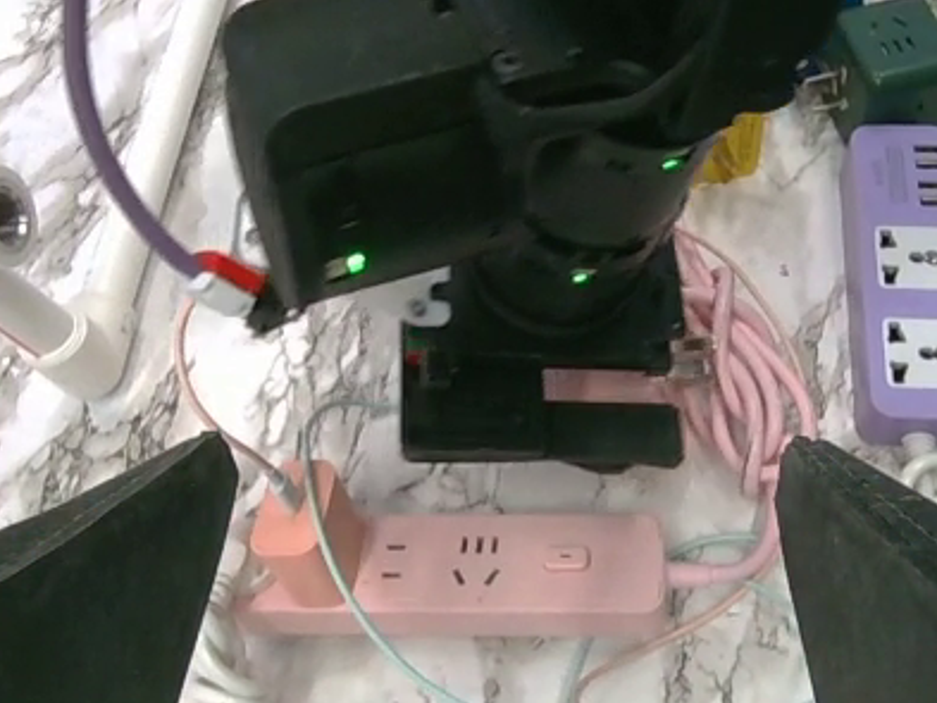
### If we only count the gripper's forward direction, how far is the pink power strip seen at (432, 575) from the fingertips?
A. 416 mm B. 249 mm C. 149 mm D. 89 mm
D.

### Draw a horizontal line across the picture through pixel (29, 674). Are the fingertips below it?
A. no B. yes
A.

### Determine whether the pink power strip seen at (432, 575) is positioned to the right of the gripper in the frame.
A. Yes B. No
B.

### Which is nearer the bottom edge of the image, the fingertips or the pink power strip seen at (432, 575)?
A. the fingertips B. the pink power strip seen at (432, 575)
B.

